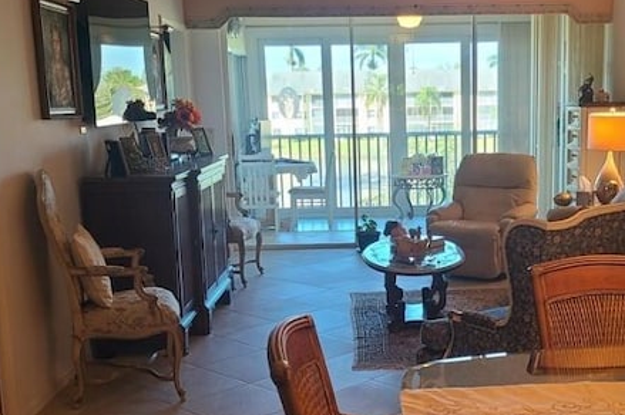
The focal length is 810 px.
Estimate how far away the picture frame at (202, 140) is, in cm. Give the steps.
Edge pixels: (199, 126), (206, 155)
Real size ~ 22.9 cm
Size in the image = sqrt((206 - 199)**2 + (155 - 126)**2) = 30 px
Depth = focal length * real size / size in the image = 810 * 22.9 / 30 = 618.3 cm
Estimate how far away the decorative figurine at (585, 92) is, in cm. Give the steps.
Edge pixels: (586, 77), (586, 106)
Real size ~ 26.2 cm
Size in the image = 106 - 77 = 29 px
Depth = focal length * real size / size in the image = 810 * 26.2 / 29 = 731.8 cm
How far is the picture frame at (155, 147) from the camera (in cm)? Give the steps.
Edge pixels: (148, 128), (158, 171)
Real size ~ 27.4 cm
Size in the image = sqrt((158 - 148)**2 + (171 - 128)**2) = 44 px
Depth = focal length * real size / size in the image = 810 * 27.4 / 44 = 504.4 cm
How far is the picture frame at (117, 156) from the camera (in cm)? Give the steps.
Edge pixels: (116, 140), (117, 177)
Real size ~ 21.3 cm
Size in the image = sqrt((117 - 116)**2 + (177 - 140)**2) = 37 px
Depth = focal length * real size / size in the image = 810 * 21.3 / 37 = 466.3 cm
